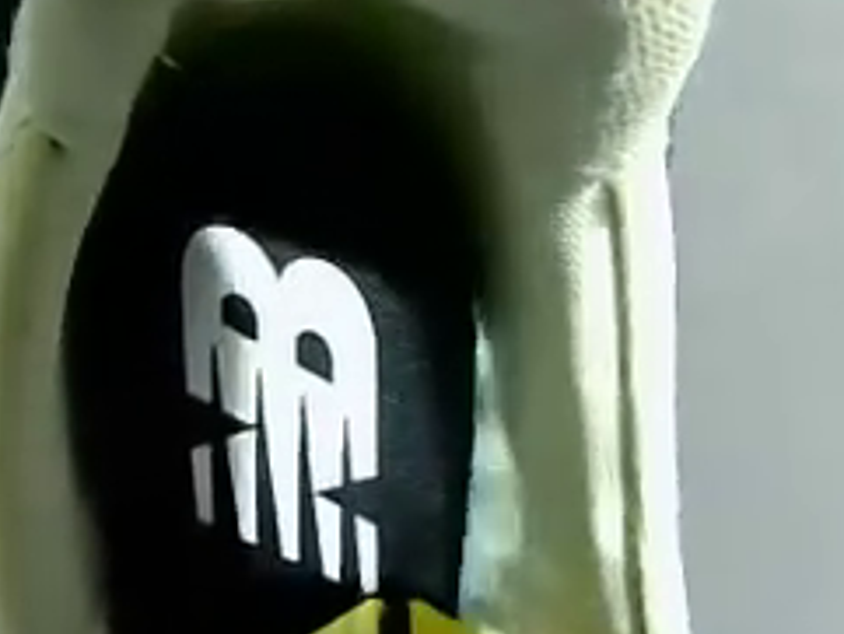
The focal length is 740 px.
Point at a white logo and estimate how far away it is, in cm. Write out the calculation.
Pixel: (313, 418)
Opposite edges: (208, 402), (376, 402)
Size in pixels = 376 − 208 = 168 px
Actual size ≈ 2.5 cm
Distance = focal length × actual size / size in pixels = 740 × 2.5 / 168 = 11.0 cm
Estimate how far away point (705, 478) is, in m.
0.184
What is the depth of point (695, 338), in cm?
18.0
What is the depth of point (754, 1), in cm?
18.4
